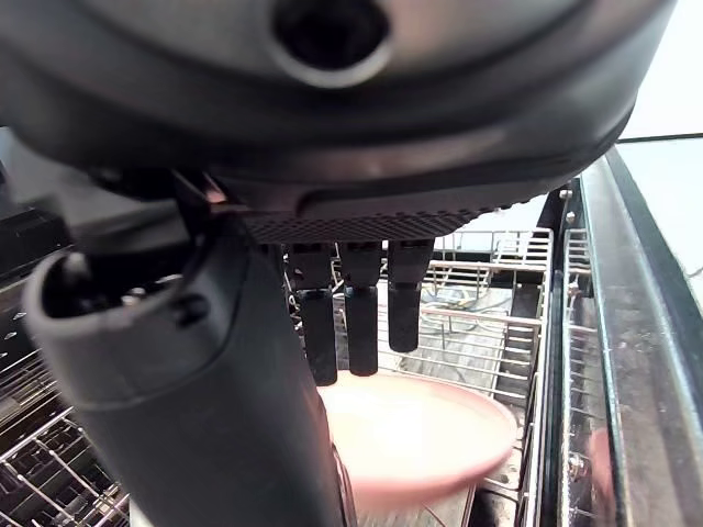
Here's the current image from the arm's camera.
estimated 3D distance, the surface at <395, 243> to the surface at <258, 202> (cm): 7.4
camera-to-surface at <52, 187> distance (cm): 4.9
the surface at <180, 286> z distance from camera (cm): 4.9
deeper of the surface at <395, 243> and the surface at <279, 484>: surface at <395, 243>
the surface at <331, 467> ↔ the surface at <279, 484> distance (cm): 2.3
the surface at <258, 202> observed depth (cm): 6.1
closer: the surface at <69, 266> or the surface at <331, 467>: surface at <69, 266>
